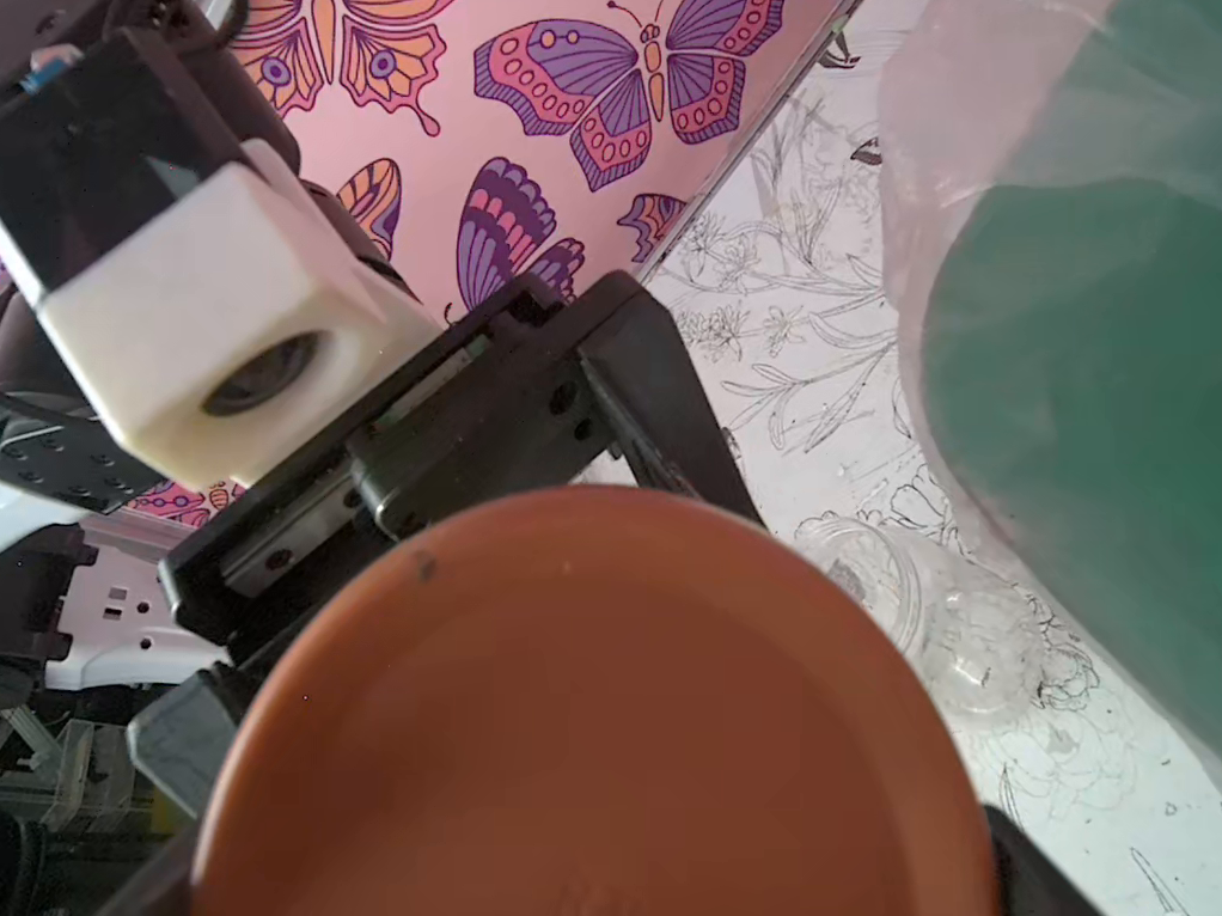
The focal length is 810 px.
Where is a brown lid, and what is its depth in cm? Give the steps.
Location: (597, 856)
Edge pixels: (208, 810), (978, 810)
Apparent size = 978 − 208 = 770 px
Actual size ≈ 7.1 cm
Depth = focal length × actual size / apparent size = 810 × 7.1 / 770 = 7.5 cm
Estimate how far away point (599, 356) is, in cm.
16.2
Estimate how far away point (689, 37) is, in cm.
68.5
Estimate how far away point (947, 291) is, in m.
0.190
